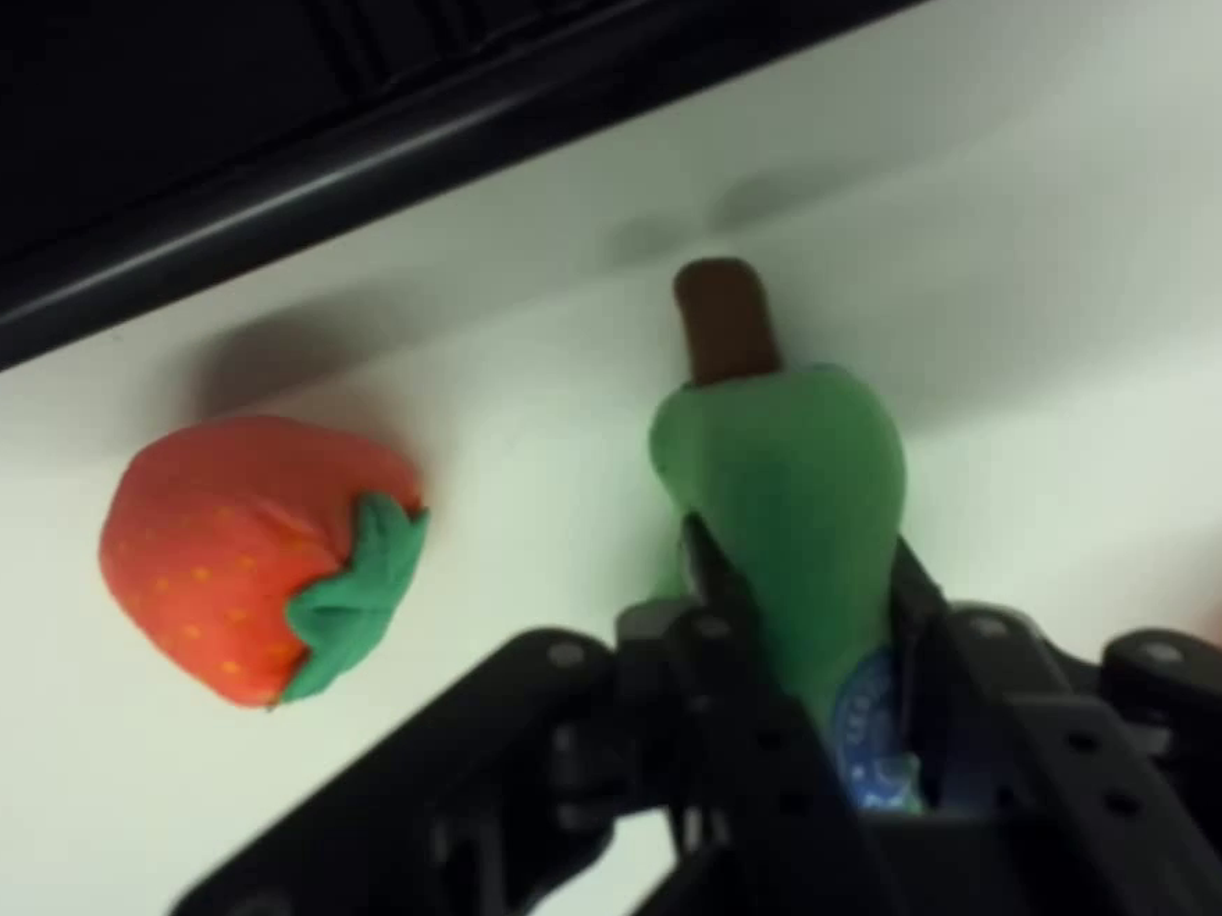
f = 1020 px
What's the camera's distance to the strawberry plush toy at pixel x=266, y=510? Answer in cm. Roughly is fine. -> Around 16 cm
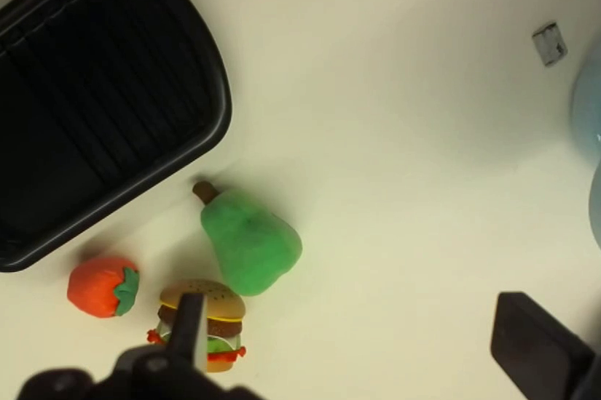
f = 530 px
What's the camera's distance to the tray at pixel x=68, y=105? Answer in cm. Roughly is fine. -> Around 40 cm
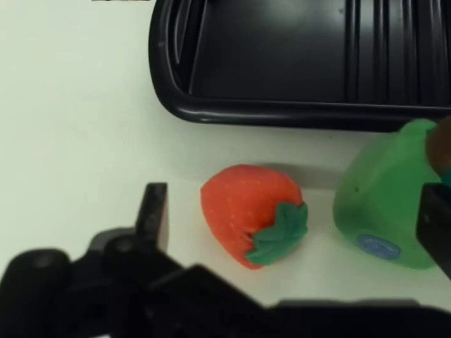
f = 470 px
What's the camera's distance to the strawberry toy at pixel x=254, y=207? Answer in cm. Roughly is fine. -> Around 22 cm
